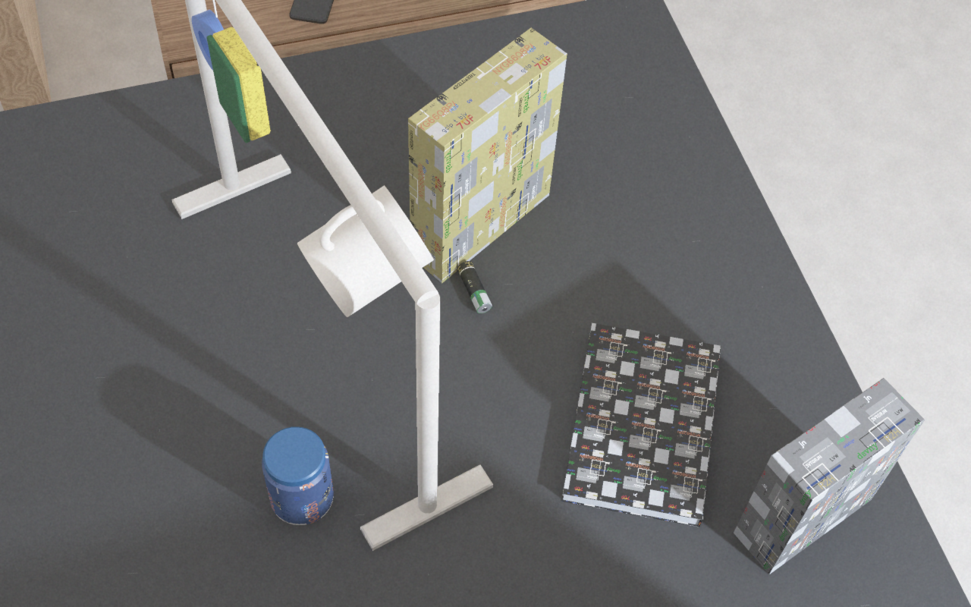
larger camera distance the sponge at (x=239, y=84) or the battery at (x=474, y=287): the battery
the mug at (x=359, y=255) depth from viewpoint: 128 centimetres
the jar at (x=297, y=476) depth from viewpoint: 145 centimetres
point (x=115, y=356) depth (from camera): 165 centimetres
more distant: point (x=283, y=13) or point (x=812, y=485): point (x=283, y=13)
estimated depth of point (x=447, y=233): 164 centimetres
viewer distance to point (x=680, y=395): 163 centimetres
